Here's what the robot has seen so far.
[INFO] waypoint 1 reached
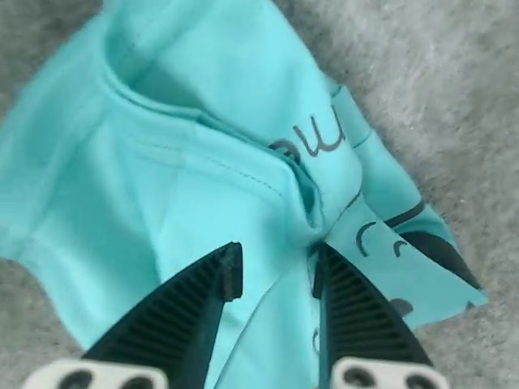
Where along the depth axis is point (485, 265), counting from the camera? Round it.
approx. 18 centimetres
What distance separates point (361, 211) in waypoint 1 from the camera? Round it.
approx. 14 centimetres
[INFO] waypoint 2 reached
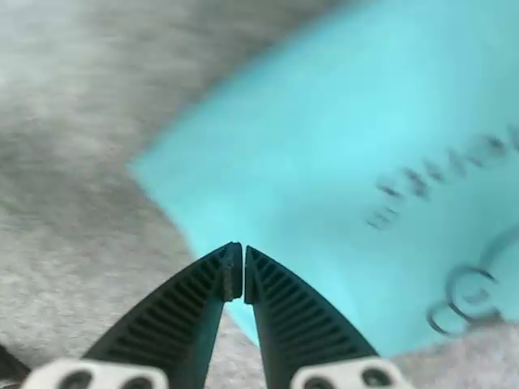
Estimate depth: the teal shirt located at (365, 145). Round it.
approx. 16 centimetres
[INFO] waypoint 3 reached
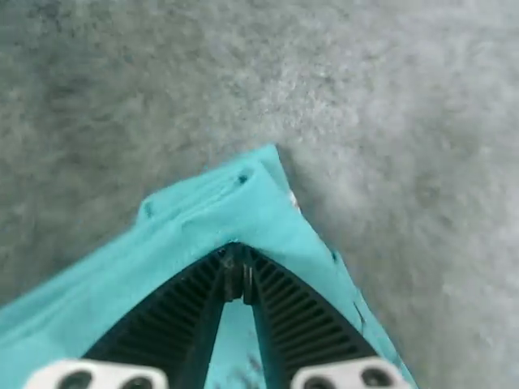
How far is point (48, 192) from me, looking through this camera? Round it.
approx. 14 centimetres
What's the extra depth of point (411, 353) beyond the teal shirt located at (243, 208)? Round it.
approx. 4 centimetres
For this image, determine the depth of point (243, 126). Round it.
approx. 14 centimetres
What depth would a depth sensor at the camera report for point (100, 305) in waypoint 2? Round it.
approx. 21 centimetres
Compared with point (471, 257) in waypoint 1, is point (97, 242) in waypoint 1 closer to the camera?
yes
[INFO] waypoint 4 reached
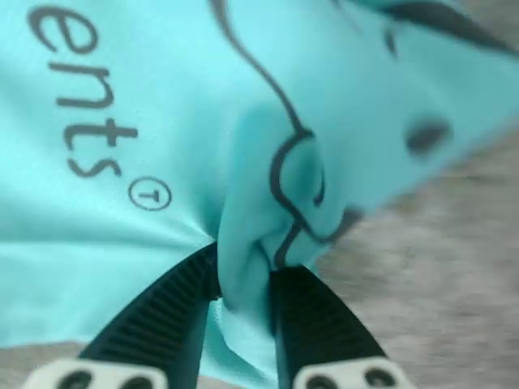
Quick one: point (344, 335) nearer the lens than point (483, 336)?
yes
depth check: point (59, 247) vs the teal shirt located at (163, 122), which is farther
point (59, 247)
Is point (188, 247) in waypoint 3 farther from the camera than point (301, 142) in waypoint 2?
no
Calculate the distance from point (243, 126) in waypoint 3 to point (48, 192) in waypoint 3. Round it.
approx. 8 centimetres
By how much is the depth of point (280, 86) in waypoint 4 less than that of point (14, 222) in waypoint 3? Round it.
4 centimetres
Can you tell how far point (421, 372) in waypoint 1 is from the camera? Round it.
approx. 7 centimetres
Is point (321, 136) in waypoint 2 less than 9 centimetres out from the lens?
no
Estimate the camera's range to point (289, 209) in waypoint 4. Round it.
approx. 12 centimetres
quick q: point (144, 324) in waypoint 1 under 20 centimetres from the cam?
yes
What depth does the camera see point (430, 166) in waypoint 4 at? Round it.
approx. 11 centimetres
